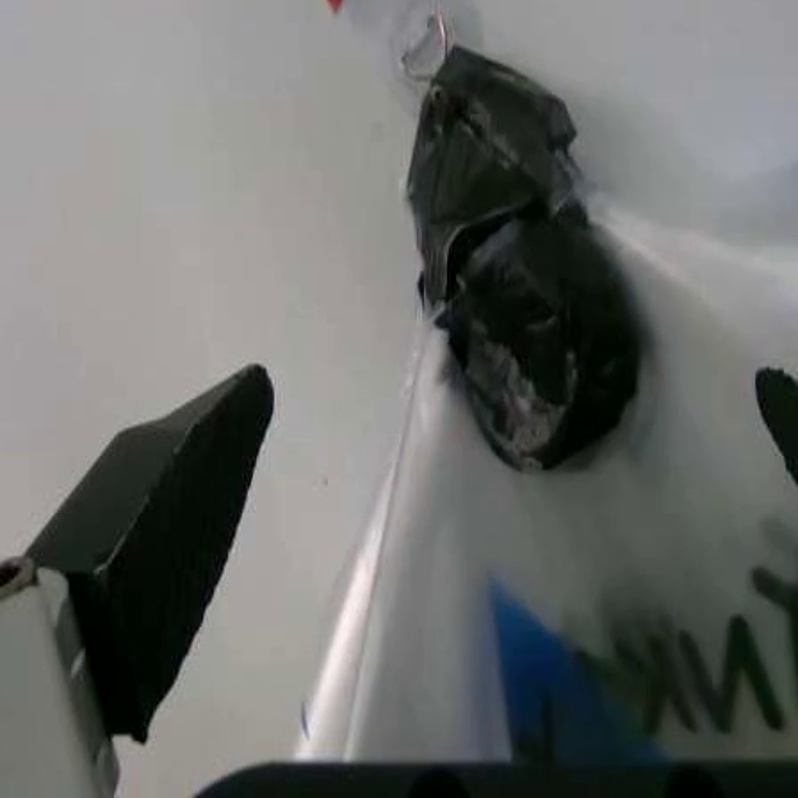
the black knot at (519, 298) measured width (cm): 6
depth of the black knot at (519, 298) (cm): 19
